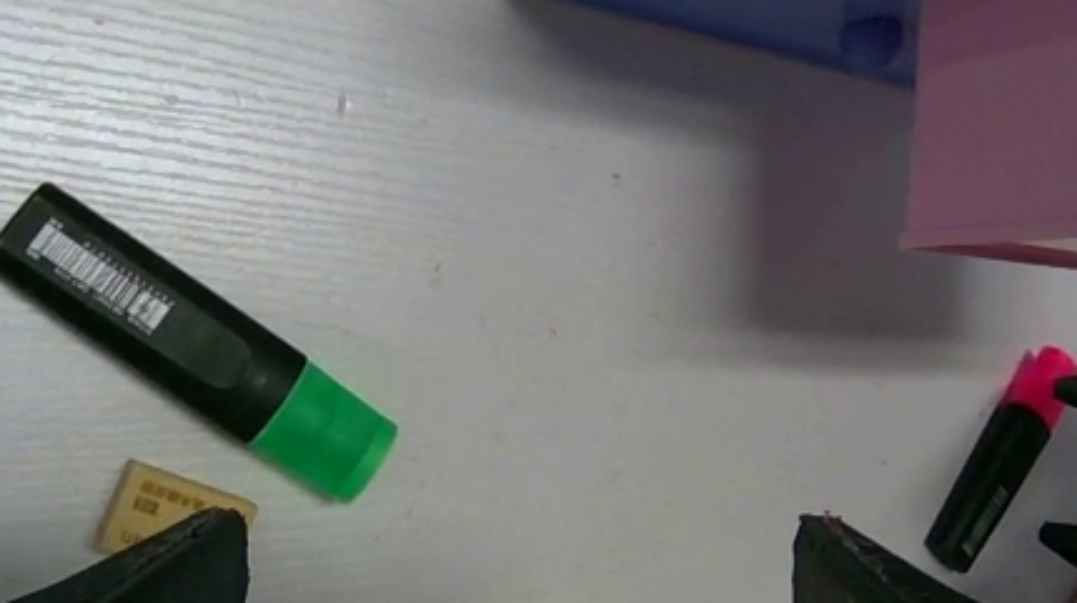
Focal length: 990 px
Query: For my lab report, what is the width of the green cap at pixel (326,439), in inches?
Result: 1.2 inches
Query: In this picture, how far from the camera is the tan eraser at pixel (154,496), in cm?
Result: 23.8 centimetres
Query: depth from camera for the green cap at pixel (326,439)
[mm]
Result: 254 millimetres
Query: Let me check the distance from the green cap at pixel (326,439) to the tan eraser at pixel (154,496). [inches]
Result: 1.7 inches
